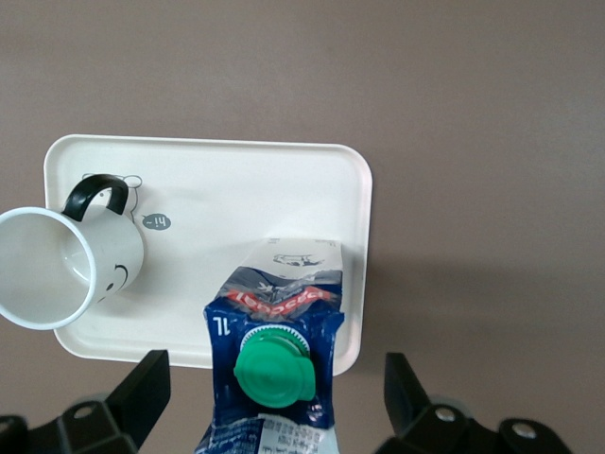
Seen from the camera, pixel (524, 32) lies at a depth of 0.312 meters.
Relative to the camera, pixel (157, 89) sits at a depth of 0.336 meters.
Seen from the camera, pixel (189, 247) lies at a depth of 0.353 meters.
